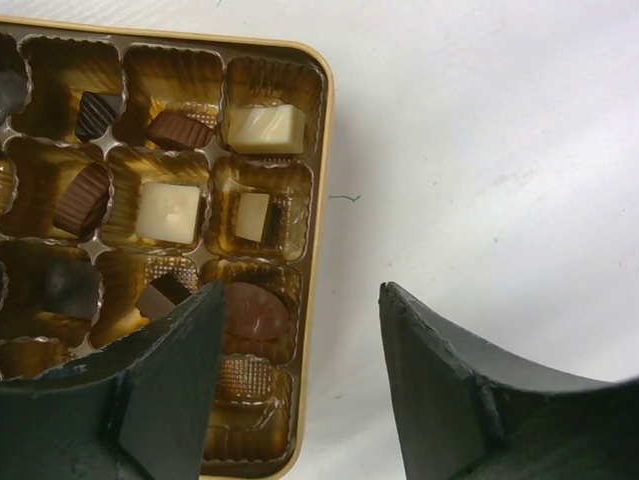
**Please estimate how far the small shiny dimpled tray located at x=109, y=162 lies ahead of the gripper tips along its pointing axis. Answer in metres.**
0.05

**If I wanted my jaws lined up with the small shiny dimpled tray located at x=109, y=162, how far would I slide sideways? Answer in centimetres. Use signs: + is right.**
-8

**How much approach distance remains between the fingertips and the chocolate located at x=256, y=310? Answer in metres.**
0.02

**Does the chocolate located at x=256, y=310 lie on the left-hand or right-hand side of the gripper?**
left

